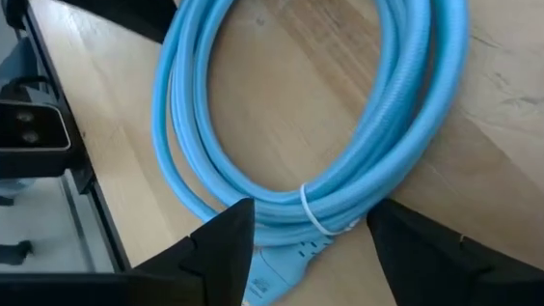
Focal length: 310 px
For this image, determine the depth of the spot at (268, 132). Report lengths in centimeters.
13.5cm.
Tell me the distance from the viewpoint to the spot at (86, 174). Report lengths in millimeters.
217mm.
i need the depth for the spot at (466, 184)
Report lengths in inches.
3.6in.
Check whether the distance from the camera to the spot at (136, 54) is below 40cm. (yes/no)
Yes.
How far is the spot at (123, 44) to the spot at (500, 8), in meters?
0.198m.
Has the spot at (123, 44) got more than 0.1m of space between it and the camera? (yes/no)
Yes.
